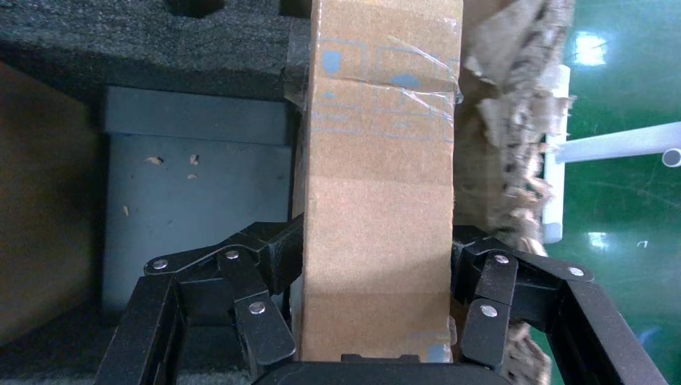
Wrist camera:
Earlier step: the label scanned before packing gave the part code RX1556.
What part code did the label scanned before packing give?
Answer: The scanned label gave the part code RX1556.
Give me the range from the camera to the point at (199, 257). Use cm.
Answer: around 10.8 centimeters
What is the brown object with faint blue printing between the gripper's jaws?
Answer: It is a cardboard box.
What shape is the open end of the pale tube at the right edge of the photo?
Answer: The open end of the tube is round.
Order the point at (355, 216) and the point at (254, 178) by distance to the camera: which is closest?
Answer: the point at (355, 216)
Give me the range from the camera to the cardboard box at (377, 200). Use cm.
Answer: around 11.9 centimeters
Compare the point at (124, 265) with the point at (399, 233): which one is closer to the camera?
Answer: the point at (399, 233)
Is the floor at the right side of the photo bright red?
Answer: No, it is green.
